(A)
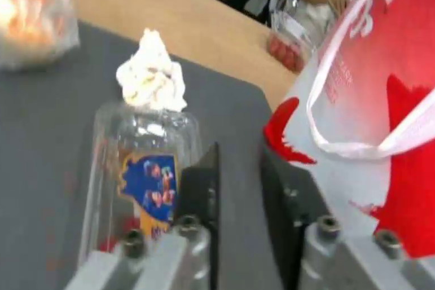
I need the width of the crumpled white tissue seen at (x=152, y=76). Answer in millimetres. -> 89
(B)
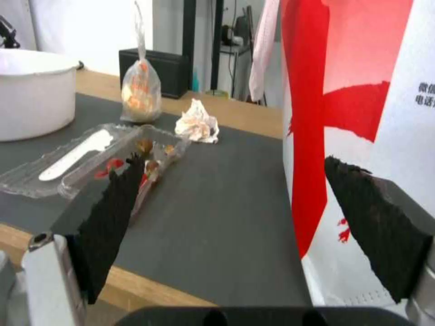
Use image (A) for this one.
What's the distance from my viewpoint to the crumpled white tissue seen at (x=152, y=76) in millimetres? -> 346
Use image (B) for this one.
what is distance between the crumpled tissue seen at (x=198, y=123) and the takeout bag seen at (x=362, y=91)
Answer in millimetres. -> 357
